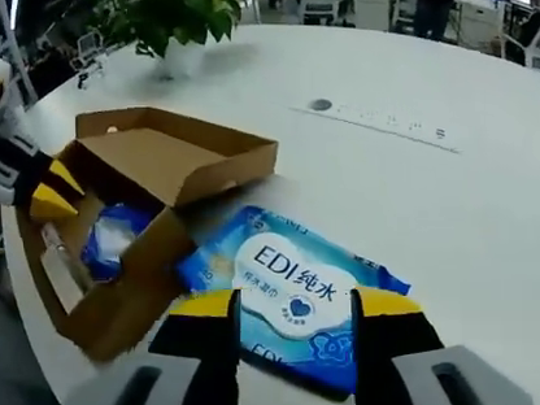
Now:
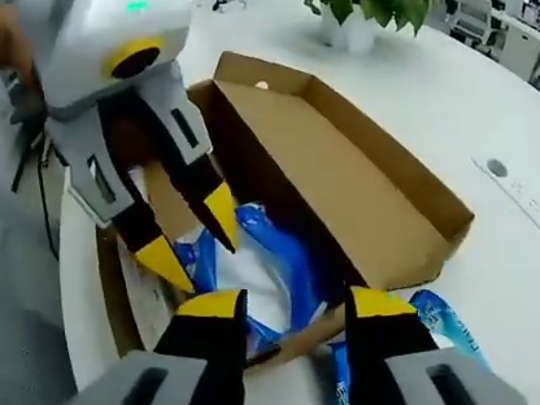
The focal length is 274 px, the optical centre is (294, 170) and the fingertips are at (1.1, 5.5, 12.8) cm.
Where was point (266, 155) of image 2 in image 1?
[114, 169]
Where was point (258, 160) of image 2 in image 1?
[114, 177]
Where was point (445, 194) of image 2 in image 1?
[245, 137]
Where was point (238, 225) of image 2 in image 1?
[105, 217]
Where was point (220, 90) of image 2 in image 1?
[80, 143]
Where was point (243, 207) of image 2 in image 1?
[110, 208]
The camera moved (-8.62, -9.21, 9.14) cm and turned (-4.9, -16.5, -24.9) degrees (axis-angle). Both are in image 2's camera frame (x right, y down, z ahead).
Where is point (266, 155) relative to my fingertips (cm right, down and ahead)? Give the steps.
In image 1: (114, 169)
Lens distortion: too large to triangulate
Estimated depth ≈ 22.6 cm
Right of the camera = (x - centre x) * depth / focal length = (266 - 294) * 22.6 / 274 = -2.3 cm
Down from the camera = (y - centre y) * depth / focal length = (155 - 170) * 22.6 / 274 = -1.2 cm
From the fingertips = (right, down, depth) - fingertips = (-2.3, -1.2, 22.6) - (1.1, 5.5, 12.8) = (-3.4, -6.7, 9.8) cm
Between the fingers? no
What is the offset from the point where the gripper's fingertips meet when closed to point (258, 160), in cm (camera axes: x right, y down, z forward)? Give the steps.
In image 1: (114, 177)
Lens distortion: too large to triangulate
Estimated depth ≈ 24.4 cm
Right of the camera = (x - centre x) * depth / focal length = (258 - 294) * 24.4 / 274 = -3.2 cm
Down from the camera = (y - centre y) * depth / focal length = (160 - 170) * 24.4 / 274 = -0.9 cm
From the fingertips = (right, down, depth) - fingertips = (-3.2, -0.9, 24.4) - (1.1, 5.5, 12.8) = (-4.3, -6.4, 11.6) cm
Between the fingers? no
